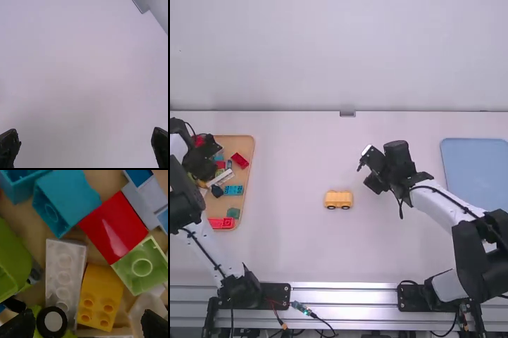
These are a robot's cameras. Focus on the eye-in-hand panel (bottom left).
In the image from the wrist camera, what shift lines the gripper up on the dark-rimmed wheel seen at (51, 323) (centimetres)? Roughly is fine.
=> Jog 3 cm left and 3 cm down.
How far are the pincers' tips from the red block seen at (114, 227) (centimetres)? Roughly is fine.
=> Around 6 cm to the red block seen at (114, 227).
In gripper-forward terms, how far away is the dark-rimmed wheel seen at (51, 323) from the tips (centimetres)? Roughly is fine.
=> About 2 cm, forward only.
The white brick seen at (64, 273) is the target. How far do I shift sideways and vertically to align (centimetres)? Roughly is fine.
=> 2 cm left and 1 cm up in the gripper's own frame.
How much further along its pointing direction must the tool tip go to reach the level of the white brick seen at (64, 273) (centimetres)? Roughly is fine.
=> Roughly 4 cm.
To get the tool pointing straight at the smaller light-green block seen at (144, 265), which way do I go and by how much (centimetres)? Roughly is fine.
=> Correction is 4 cm right and 3 cm up.
